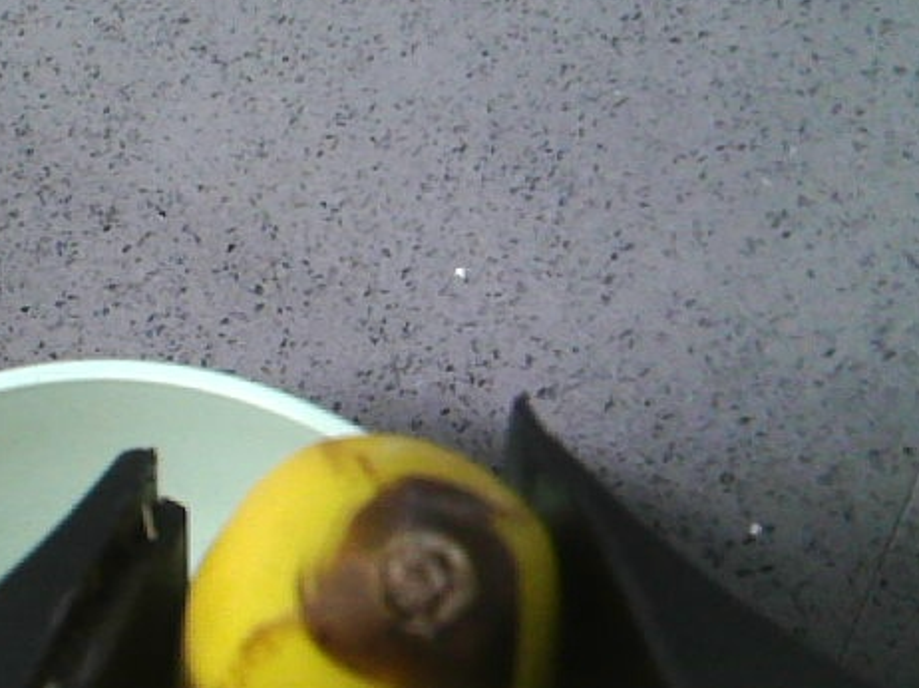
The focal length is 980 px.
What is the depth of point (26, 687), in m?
0.069
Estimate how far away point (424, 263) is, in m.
0.263
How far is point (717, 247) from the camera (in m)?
0.244
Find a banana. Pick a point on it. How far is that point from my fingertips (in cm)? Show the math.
Where the fingertips would meet: pixel (345, 518), depth ≈ 11.7 cm
Banana: pixel (372, 605), depth ≈ 7.9 cm
Forward = object depth - fingertip depth = 7.9 - 11.7 = -3.8 cm
Right of the fingertips ≈ 0.1 cm
Down from the fingertips ≈ -0.3 cm
Total distance = √(forward² + right² + down²) = √((-3.8)² + 0.1² + (-0.3)²) = 3.8 cm
